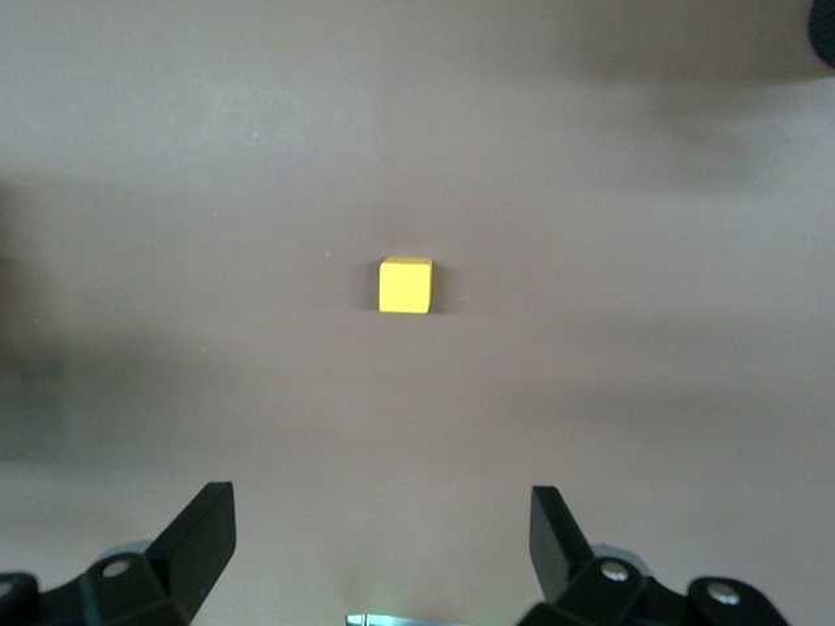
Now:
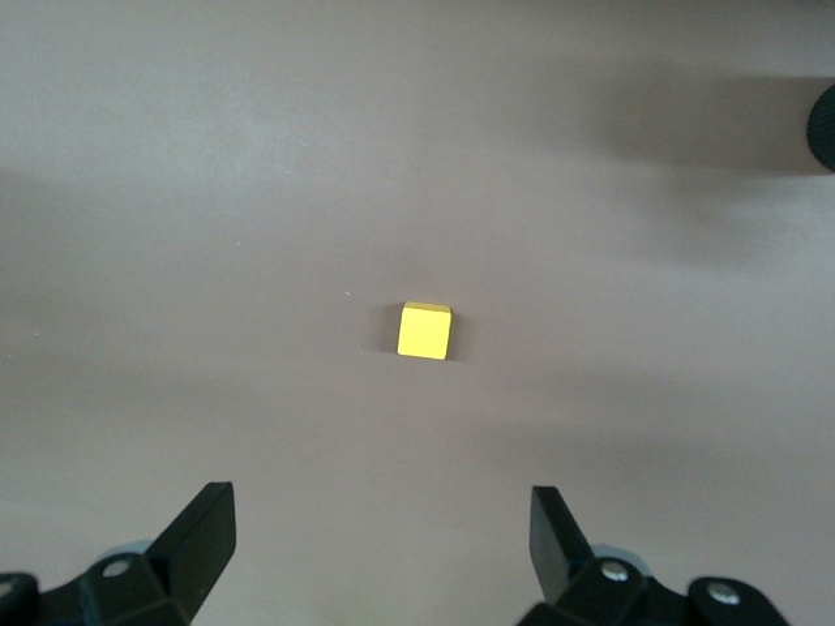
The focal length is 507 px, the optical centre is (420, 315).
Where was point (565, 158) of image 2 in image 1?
[540, 89]
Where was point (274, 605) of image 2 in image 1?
[291, 564]
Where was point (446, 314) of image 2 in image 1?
[426, 267]
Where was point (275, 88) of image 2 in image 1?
[231, 47]
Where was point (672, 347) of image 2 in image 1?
[669, 282]
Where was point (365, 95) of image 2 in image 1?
[323, 45]
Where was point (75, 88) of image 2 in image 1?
[32, 69]
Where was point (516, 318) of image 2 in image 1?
[501, 265]
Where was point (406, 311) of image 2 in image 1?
[384, 266]
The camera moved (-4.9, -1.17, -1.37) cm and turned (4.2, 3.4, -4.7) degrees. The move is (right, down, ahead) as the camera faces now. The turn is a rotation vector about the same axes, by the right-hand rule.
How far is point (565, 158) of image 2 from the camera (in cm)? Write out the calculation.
Same point in image 1: (540, 89)
Lens distortion: small
Corrected for the turn = (540, 89) rotated by (-4.2, -3.4, 4.7) degrees = (522, 144)
Parallax in x = 522 - 565 = -43 px
Pixels from centre = 522 - 420 = 102 px
Depth = (focal length * move right - pixels from centre * move ahead) / parallax = (507 * (-4.9) - 102 * (-1.37)) / (-43) = (-2484.3 - (-139.74)) / (-43) = -2344.56 / (-43) = 54.5 cm
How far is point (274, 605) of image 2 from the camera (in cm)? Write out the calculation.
Same point in image 1: (291, 564)
Lens distortion: small
Corrected for the turn = (291, 564) rotated by (-4.2, -3.4, 4.7) degrees = (230, 604)
Parallax in x = 230 - 274 = -44 px
Pixels from centre = 230 - 420 = -190 px
Depth = (focal length * move right - pixels from centre * move ahead) / parallax = (507 * (-4.9) - (-190) * (-1.37)) / (-44) = (-2484.3 - 260.3) / (-44) = -2744.6 / (-44) = 62.4 cm
